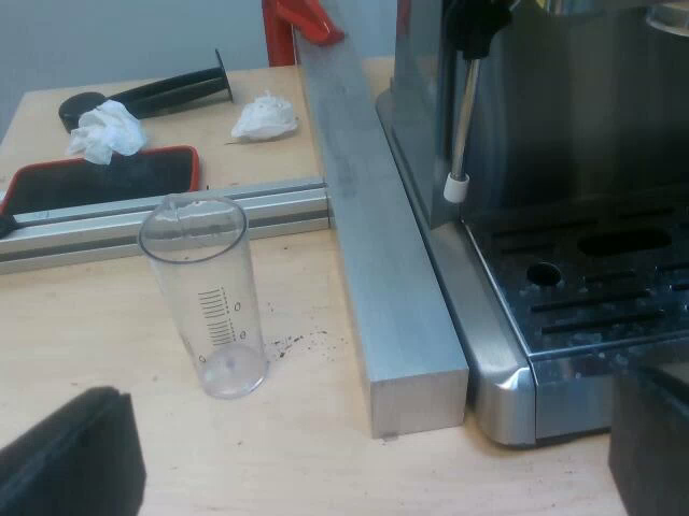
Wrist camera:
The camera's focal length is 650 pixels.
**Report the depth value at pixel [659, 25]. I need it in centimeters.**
27.5 cm

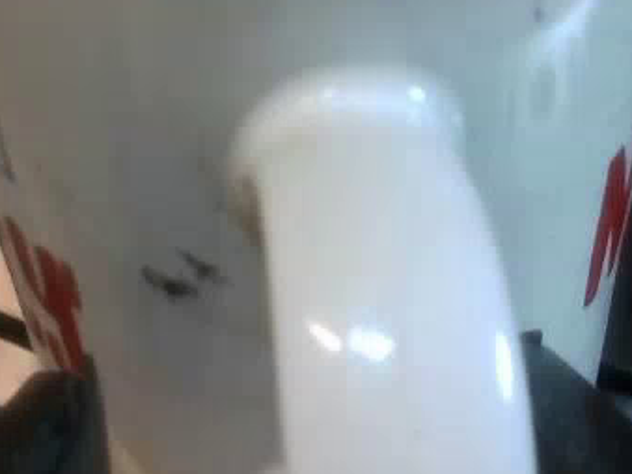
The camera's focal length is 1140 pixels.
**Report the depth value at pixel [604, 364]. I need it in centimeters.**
17.8 cm

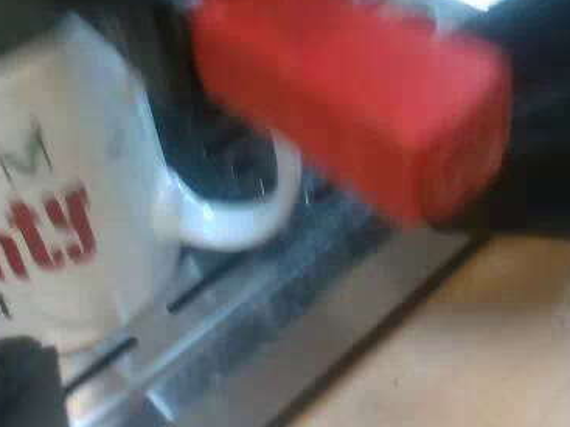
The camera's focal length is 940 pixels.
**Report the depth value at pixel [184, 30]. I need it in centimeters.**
14.2 cm

